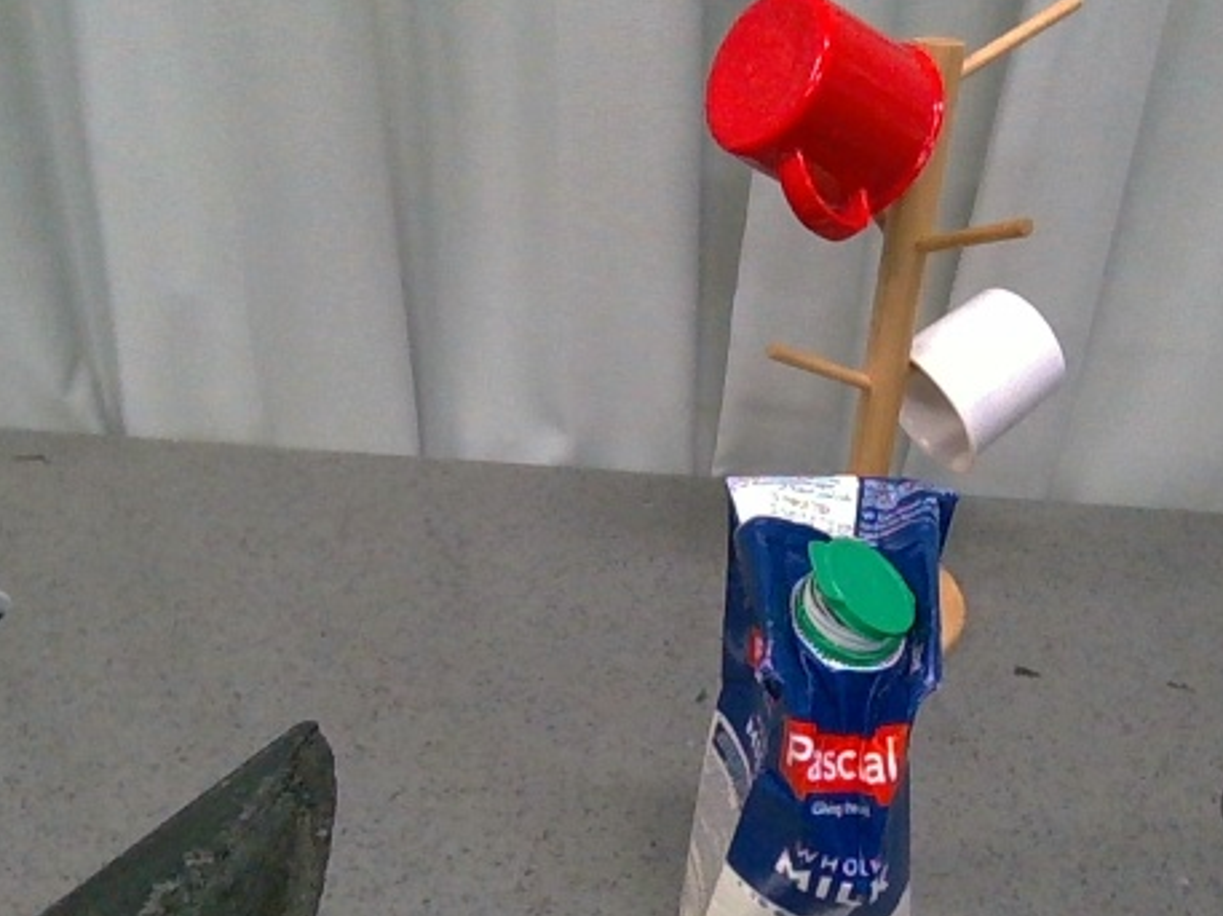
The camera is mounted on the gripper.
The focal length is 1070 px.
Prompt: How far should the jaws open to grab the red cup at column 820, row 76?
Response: 9.5 cm.

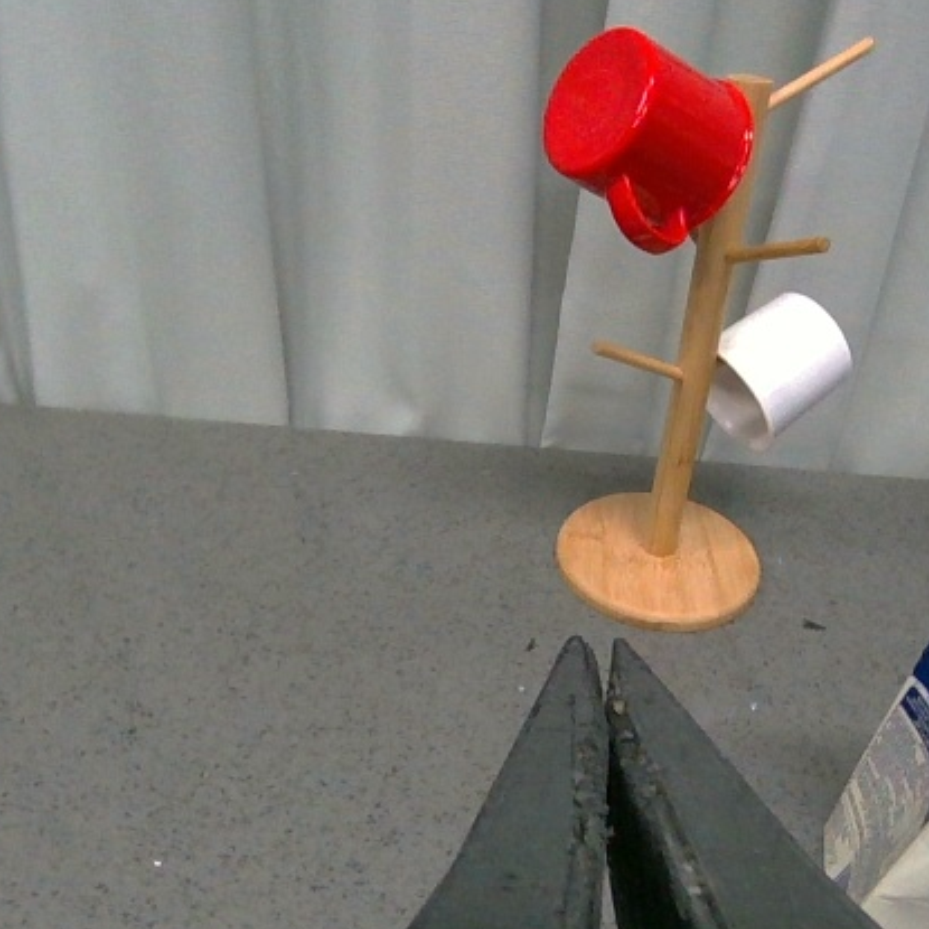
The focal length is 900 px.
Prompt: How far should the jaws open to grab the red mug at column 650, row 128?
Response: 6.6 cm.

